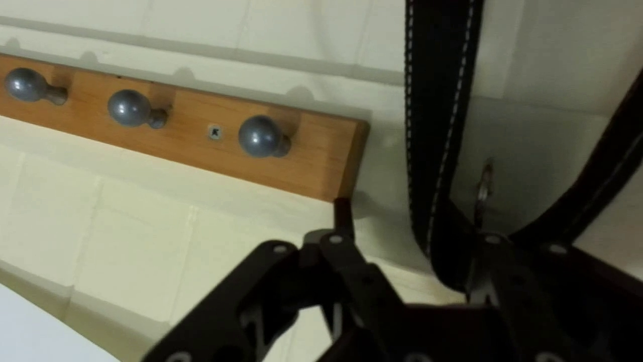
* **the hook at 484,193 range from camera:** 16.4 cm
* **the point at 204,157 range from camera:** 20.7 cm
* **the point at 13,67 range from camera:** 26.2 cm
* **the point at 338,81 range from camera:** 20.2 cm
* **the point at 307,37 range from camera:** 23.5 cm
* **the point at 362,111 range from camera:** 19.5 cm
